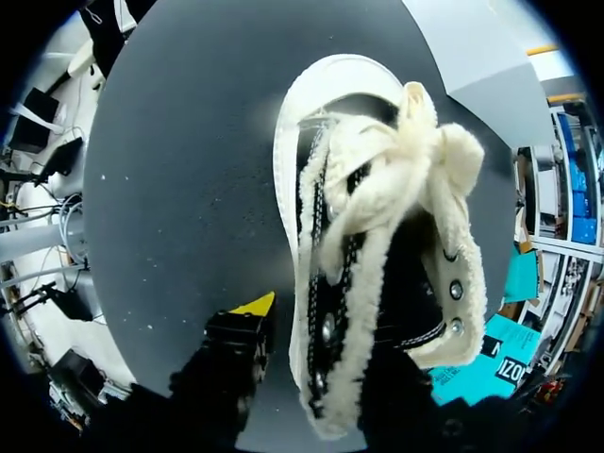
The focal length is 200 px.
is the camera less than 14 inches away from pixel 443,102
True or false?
true

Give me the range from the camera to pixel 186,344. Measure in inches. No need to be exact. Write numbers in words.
five inches

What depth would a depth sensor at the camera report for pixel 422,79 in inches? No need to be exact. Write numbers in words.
six inches

